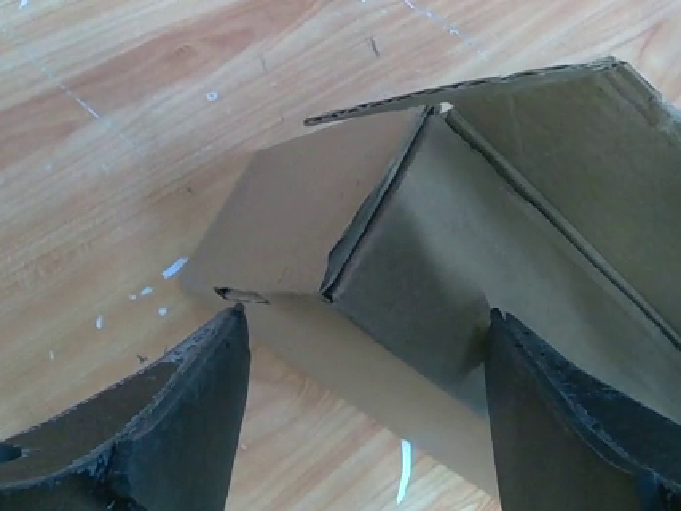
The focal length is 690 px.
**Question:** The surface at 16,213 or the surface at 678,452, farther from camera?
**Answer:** The surface at 16,213.

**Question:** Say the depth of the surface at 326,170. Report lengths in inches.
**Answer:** Roughly 6.3 inches.

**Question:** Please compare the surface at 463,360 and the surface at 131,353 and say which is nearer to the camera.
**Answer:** The surface at 463,360.

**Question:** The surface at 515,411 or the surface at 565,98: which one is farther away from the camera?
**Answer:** The surface at 565,98.

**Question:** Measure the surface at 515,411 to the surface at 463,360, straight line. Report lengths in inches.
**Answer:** Roughly 1.1 inches.

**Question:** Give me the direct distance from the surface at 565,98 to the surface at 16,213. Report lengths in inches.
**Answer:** Roughly 5.6 inches.

